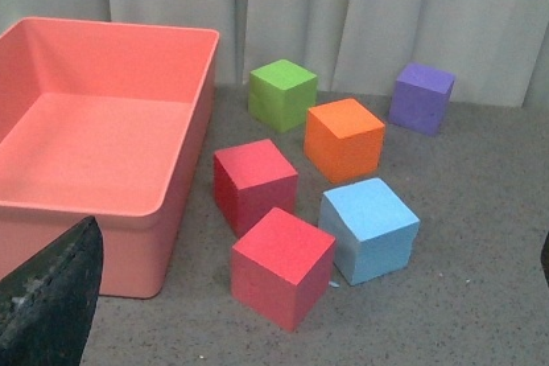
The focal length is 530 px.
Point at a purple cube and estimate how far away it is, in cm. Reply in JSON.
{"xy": [421, 87], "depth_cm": 63.3}
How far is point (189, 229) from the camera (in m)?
0.496
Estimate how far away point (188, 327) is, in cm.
40.5
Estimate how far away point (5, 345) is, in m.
0.069
